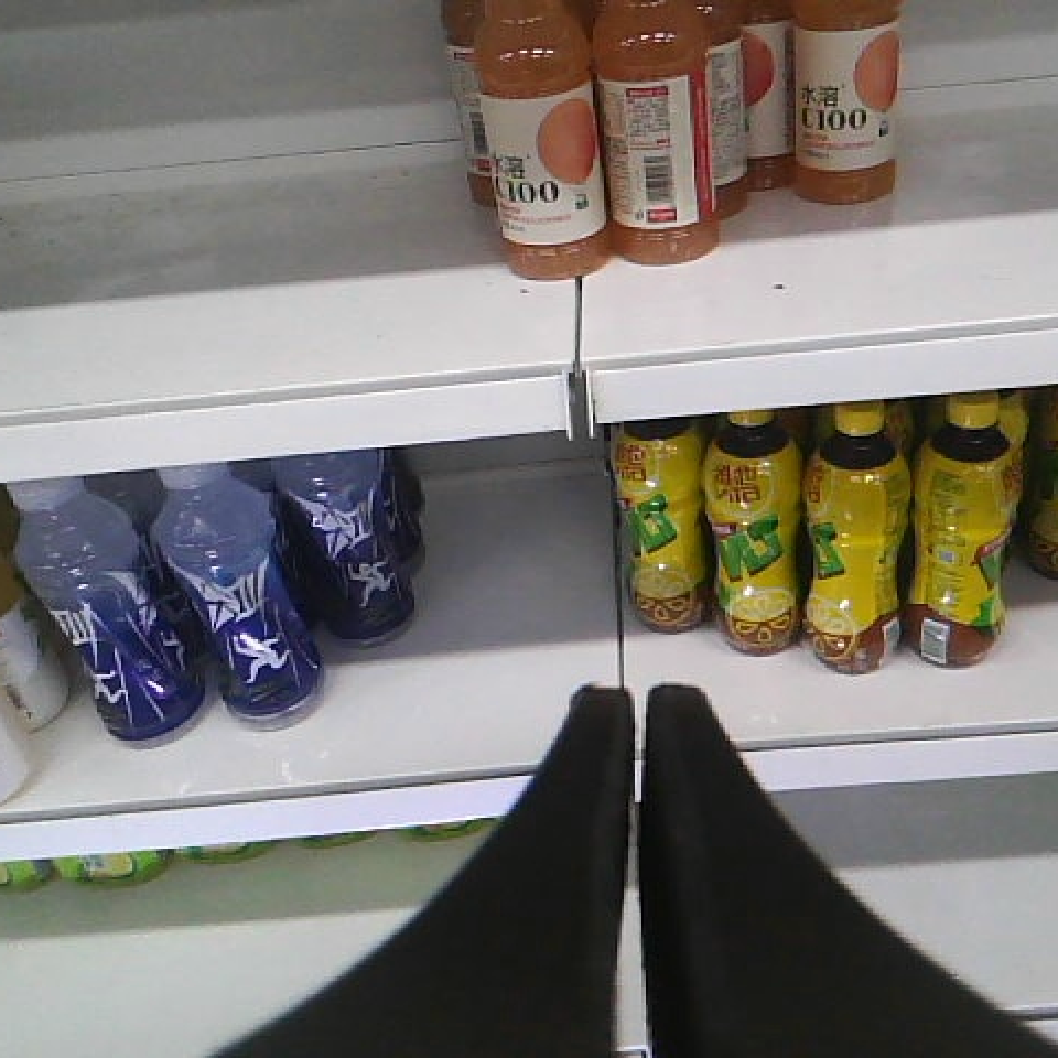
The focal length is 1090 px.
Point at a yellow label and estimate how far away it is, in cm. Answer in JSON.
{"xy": [962, 497], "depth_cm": 67.4}
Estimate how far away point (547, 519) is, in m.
0.949
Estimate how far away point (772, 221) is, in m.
0.680
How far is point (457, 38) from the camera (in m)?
0.690
